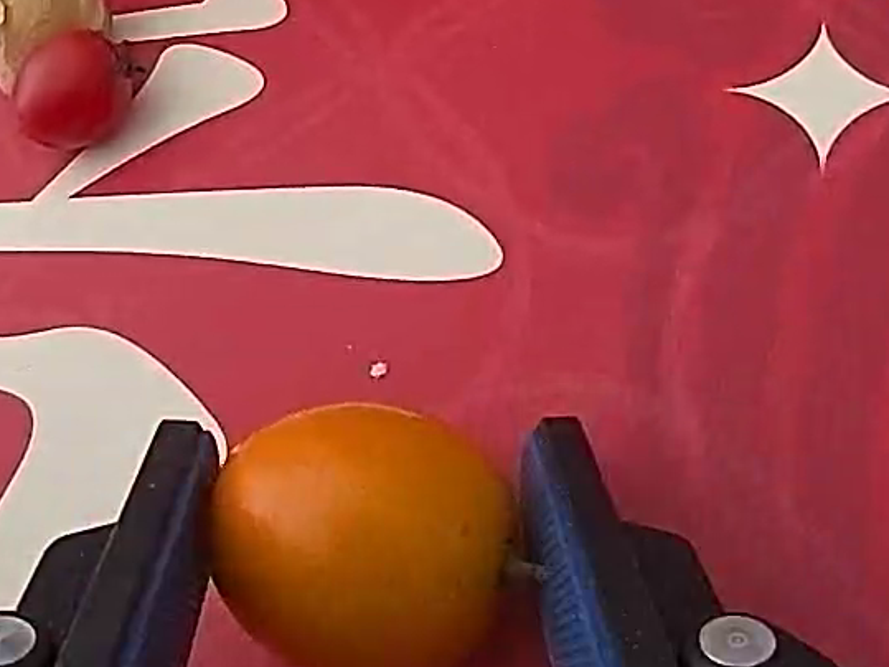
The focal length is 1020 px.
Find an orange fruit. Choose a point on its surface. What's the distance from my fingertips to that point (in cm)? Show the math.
Where the fingertips would meet: pixel (375, 466), depth ≈ 12.9 cm
Orange fruit: pixel (360, 545), depth ≈ 9.6 cm
Ahead = object depth − fingertip depth = 9.6 − 12.9 = -3.3 cm
Right of the fingertips ≈ -0.2 cm
Down from the fingertips ≈ -0.1 cm
Total distance = √(ahead² + right² + down²) = √((-3.3)² + (-0.2)² + (-0.1)²) = 3.3 cm
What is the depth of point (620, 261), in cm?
14.4
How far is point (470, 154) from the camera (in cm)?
16.5
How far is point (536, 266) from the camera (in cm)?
14.8
